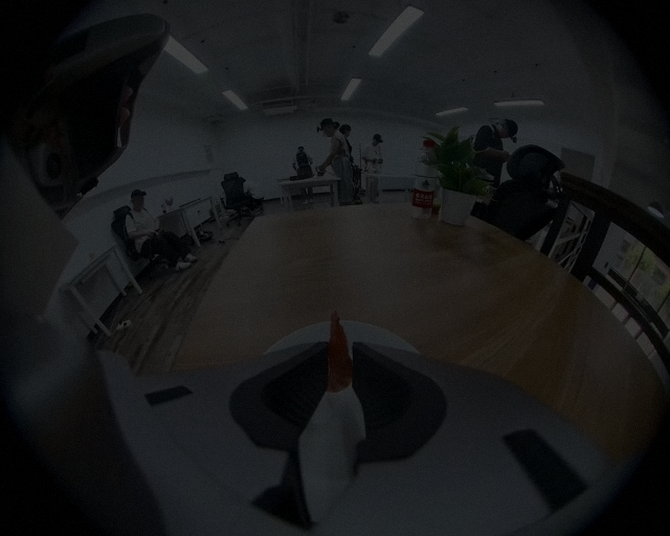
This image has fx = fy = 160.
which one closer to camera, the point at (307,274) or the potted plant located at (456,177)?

the point at (307,274)

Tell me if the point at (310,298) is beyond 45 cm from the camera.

no

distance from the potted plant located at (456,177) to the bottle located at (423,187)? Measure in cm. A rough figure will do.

12 cm

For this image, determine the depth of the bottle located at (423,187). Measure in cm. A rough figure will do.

46 cm

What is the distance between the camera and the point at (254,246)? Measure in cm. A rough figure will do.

38 cm

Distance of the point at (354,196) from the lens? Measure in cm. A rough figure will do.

254 cm

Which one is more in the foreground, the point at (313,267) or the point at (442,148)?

the point at (313,267)

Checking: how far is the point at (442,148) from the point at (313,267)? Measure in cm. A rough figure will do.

52 cm

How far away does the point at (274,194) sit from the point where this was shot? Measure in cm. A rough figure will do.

506 cm

